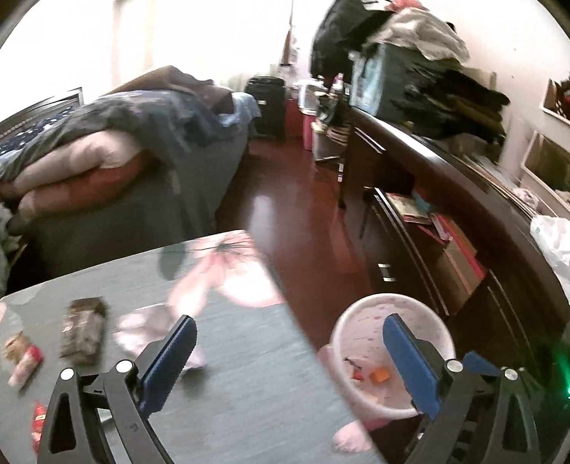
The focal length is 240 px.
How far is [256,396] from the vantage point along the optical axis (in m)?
0.172

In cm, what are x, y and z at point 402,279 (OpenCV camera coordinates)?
(35.5, 13.9, 63.4)

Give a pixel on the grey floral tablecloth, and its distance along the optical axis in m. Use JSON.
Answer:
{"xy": [235, 388], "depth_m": 0.176}

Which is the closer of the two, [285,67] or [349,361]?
[349,361]

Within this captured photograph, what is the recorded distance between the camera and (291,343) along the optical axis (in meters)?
0.220

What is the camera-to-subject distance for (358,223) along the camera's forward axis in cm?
106.7

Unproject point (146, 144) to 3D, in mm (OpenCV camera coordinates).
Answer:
(-287, -188, 402)

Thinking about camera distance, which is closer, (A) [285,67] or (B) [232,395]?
(B) [232,395]

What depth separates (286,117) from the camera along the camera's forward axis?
7.983ft

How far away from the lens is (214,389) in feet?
0.569

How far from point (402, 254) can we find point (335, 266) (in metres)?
0.442

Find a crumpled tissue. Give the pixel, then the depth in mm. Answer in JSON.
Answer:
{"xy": [139, 331], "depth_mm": 191}

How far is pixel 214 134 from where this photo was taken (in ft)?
2.568

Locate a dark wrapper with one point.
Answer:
(82, 331)

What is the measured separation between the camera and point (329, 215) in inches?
54.55

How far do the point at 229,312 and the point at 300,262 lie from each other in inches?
32.84

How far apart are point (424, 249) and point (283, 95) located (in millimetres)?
2334

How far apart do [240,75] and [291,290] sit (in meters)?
2.587

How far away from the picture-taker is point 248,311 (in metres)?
0.249

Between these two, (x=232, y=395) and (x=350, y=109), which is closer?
(x=232, y=395)

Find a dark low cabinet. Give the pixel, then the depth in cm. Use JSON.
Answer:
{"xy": [463, 216], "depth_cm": 37.6}

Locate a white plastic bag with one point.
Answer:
(566, 255)
